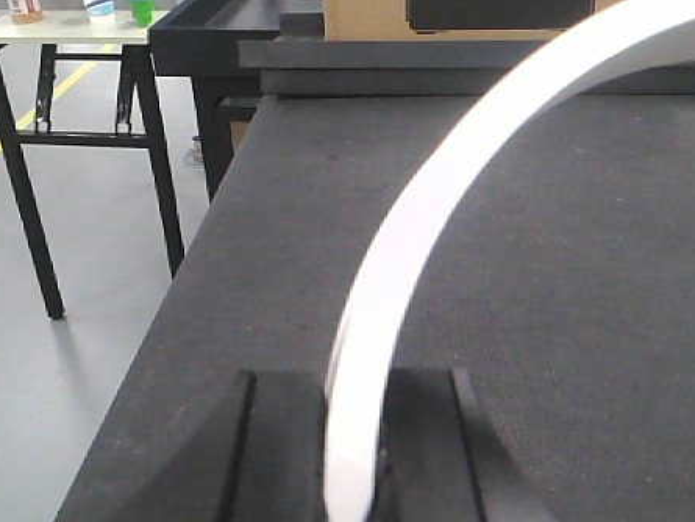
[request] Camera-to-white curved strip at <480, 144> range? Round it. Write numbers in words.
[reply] eleven centimetres
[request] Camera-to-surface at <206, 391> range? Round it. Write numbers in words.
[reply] fifty-nine centimetres
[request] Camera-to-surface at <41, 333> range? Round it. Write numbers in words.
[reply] one hundred ninety-five centimetres
